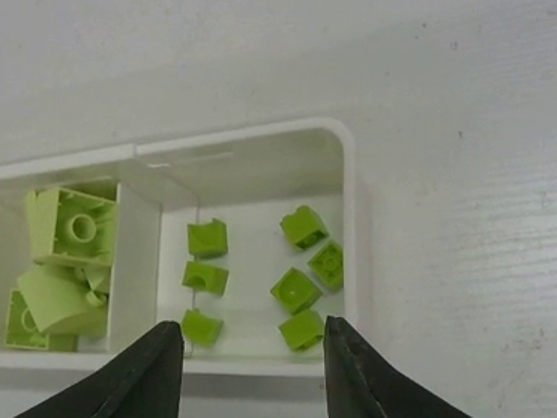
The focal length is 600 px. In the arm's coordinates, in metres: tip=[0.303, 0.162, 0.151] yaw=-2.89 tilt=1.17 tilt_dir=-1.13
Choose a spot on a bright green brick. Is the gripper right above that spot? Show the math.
Bright green brick: at (295, 289)
Spot straight below the gripper: (378, 364)
Error right in the picture ≈ -0.034 m
Error up in the picture ≈ 0.035 m
Picture right, in the arm's axes = (cos(yaw), sin(yaw)) = (cos(-2.89), sin(-2.89)) = (-0.969, -0.249)
Picture up, in the arm's axes = (-sin(yaw), cos(yaw)) = (0.249, -0.969)
Move = error right × picture right + error up × picture up = -0.034 × (-0.969, -0.249) + 0.035 × (0.249, -0.969) = (0.042, -0.025) m
Goal = tip + move = (0.303, 0.162) + (0.042, -0.025) = (0.345, 0.137) m
Length of the move = √(0.042² + (-0.025)²) = 0.049 m
Lined up (within 0.02 m)? 0.049 ≥ 0.02, so no
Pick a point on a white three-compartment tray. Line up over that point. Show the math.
White three-compartment tray: at (245, 176)
Spot straight below the gripper: (378, 364)
Error right in the picture ≈ -0.052 m
Error up in the picture ≈ 0.088 m
Picture right, in the arm's axes = (cos(yaw), sin(yaw)) = (cos(-2.89), sin(-2.89)) = (-0.969, -0.249)
Picture up, in the arm's axes = (-sin(yaw), cos(yaw)) = (0.249, -0.969)
Move = error right × picture right + error up × picture up = -0.052 × (-0.969, -0.249) + 0.088 × (0.249, -0.969) = (0.072, -0.072) m
Goal = tip + move = (0.303, 0.162) + (0.072, -0.072) = (0.375, 0.090) m
Length of the move = √(0.072² + (-0.072)²) = 0.102 m
Already lined up (within 0.02 m)? 0.102 ≥ 0.02, so no
